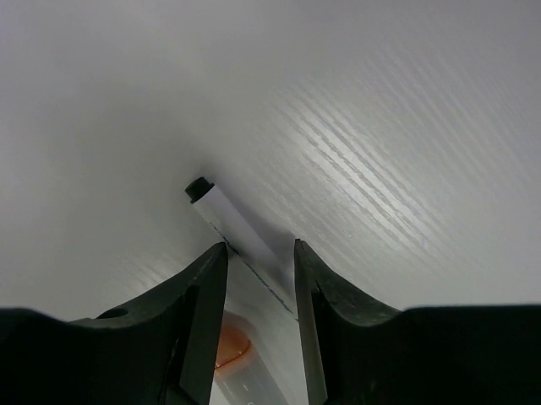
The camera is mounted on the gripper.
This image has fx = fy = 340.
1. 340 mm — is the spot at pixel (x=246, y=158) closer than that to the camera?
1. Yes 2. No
1.
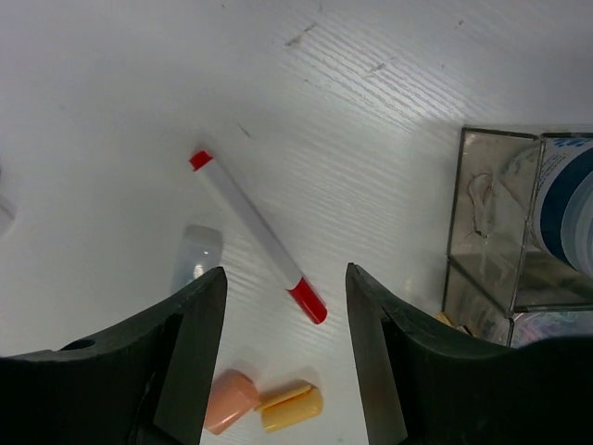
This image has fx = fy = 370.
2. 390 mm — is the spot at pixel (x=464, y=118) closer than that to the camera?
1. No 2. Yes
2.
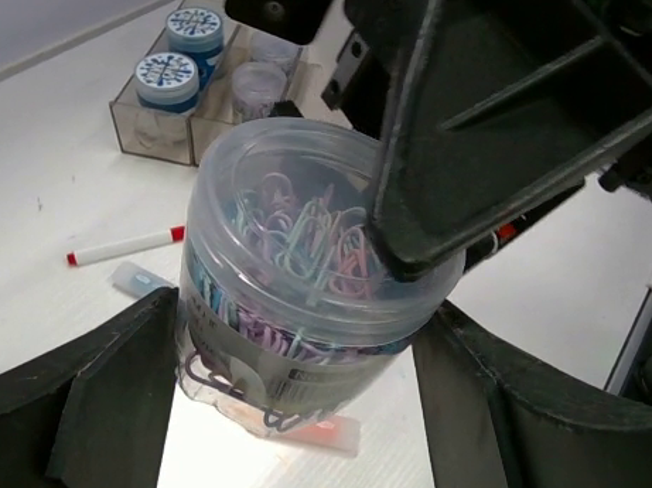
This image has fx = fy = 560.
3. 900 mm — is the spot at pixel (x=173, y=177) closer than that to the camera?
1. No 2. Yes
2.
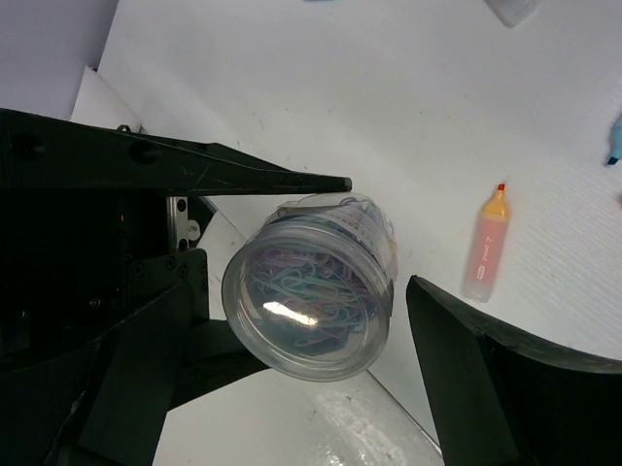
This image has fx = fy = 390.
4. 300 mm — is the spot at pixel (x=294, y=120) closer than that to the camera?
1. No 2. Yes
1.
